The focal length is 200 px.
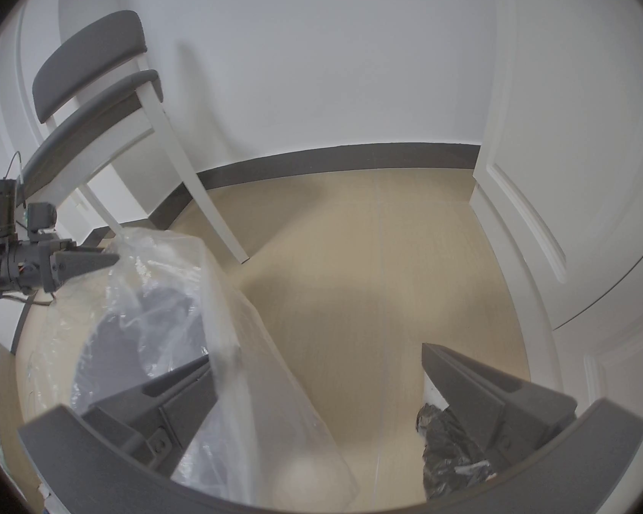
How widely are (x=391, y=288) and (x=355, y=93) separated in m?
0.547

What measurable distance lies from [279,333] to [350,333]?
5.09 inches

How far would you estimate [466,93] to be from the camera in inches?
14.76

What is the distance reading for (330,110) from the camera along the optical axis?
20.18 inches

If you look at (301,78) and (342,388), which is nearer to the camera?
(342,388)

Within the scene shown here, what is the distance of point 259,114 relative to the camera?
0.545m

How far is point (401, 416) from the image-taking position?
226 mm

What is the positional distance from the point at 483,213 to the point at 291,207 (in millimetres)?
525

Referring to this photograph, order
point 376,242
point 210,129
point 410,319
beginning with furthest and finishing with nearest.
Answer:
point 210,129 → point 376,242 → point 410,319

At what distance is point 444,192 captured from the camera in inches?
19.78

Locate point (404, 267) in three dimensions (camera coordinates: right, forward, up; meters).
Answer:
(0.169, 0.382, -0.023)

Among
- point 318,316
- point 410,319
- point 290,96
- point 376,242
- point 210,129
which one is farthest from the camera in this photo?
point 210,129

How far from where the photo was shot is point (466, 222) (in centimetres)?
41.9

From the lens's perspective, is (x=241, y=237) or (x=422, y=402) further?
(x=241, y=237)

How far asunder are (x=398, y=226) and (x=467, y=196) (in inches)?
10.19

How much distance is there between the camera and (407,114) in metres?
0.478

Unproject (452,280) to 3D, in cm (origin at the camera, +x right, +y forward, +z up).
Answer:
(25.8, 34.0, -4.8)

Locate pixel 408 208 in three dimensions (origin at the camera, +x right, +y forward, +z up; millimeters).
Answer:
(231, 487, 129)

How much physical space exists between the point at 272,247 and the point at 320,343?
26.9cm

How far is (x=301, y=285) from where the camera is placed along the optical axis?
404mm

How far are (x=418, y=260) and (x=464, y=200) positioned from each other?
0.276 meters

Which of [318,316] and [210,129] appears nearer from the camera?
[318,316]

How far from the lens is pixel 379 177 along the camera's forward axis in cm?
60.3
